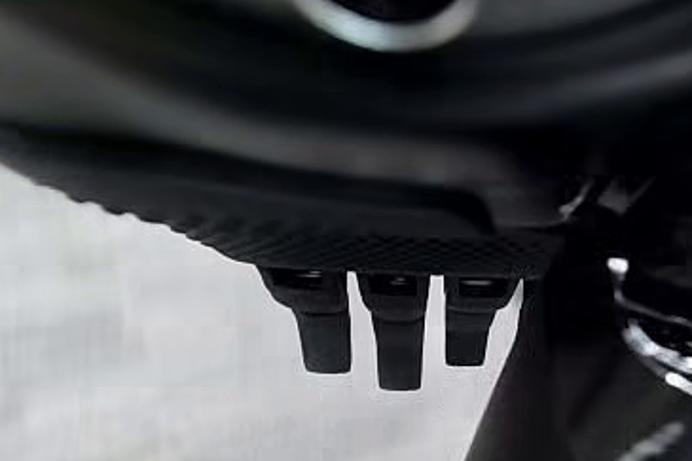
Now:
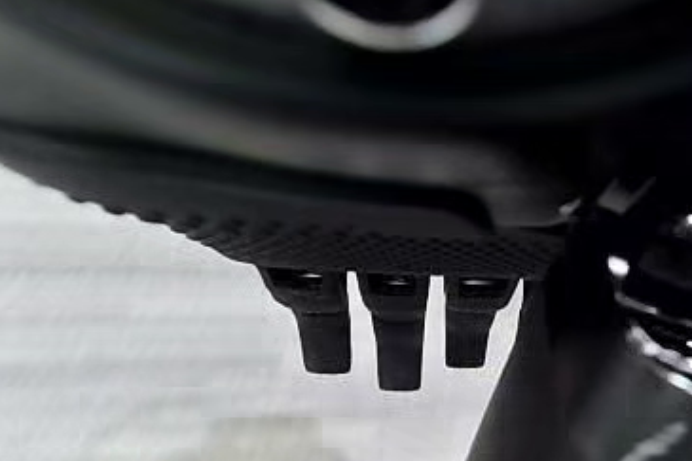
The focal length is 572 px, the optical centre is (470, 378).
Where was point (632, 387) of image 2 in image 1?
on the gripper
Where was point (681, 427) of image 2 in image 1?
on the gripper
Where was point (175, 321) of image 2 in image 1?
out of view
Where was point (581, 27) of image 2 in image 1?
on the gripper
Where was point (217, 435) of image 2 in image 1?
[25, 191]
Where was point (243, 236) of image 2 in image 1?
on the gripper
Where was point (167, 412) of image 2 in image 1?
out of view
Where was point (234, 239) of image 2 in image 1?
on the gripper
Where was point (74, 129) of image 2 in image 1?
on the gripper
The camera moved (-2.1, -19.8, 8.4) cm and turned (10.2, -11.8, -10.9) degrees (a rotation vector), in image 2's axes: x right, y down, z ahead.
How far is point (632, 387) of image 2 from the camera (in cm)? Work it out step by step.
In image 1: it moves with the camera, so can't triangulate
Estimated depth ≈ 5.8 cm
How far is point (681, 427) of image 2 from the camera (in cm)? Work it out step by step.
In image 1: it moves with the camera, so can't triangulate
Estimated depth ≈ 5.7 cm
